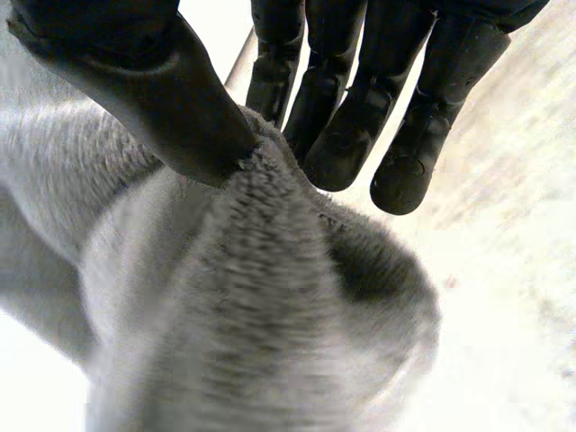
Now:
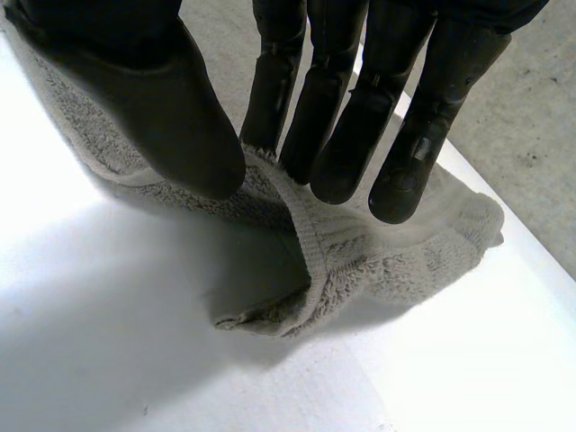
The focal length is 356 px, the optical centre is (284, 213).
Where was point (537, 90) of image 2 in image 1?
[446, 225]
